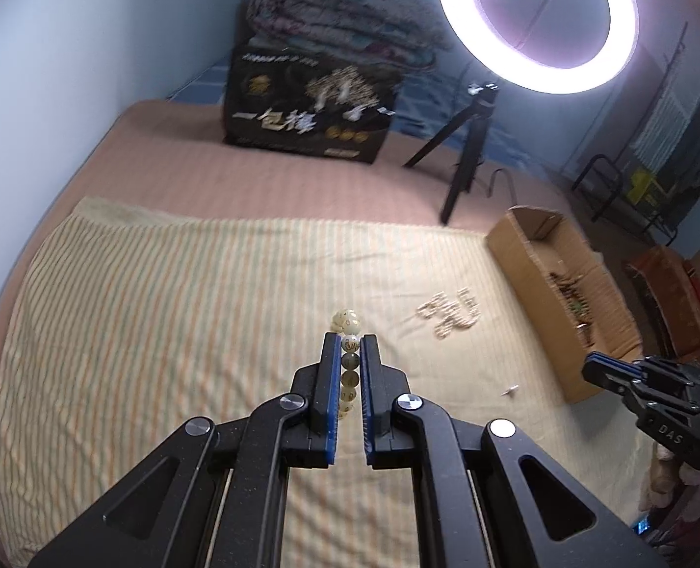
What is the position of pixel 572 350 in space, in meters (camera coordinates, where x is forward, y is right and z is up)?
(0.256, 0.239, -0.075)

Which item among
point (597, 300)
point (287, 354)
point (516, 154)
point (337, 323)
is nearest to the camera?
point (337, 323)

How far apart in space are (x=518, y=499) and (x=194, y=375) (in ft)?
0.739

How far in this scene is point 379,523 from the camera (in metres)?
0.174

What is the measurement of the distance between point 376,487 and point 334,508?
3.6cm

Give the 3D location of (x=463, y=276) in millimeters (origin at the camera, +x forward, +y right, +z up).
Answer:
(340, 134, 8)

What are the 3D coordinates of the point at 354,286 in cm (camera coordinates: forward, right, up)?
(29.2, 0.5, -0.3)

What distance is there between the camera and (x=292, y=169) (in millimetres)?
379

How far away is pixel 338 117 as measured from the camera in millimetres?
367

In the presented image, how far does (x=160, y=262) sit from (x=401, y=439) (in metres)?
0.269

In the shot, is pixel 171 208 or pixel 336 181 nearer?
pixel 171 208

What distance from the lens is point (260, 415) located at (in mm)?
68

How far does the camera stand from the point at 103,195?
0.268 meters

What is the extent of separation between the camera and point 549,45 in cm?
21.4

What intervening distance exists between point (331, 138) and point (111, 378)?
1.268ft

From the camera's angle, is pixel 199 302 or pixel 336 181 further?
pixel 336 181

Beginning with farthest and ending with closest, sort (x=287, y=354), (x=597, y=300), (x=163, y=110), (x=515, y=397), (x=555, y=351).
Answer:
1. (x=163, y=110)
2. (x=597, y=300)
3. (x=555, y=351)
4. (x=515, y=397)
5. (x=287, y=354)

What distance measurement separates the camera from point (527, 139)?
63.19 inches

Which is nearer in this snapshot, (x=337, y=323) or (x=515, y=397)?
(x=337, y=323)

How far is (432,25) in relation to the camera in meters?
0.716

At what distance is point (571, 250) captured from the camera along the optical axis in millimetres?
390

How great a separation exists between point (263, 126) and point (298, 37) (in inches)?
28.87

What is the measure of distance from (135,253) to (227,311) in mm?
119
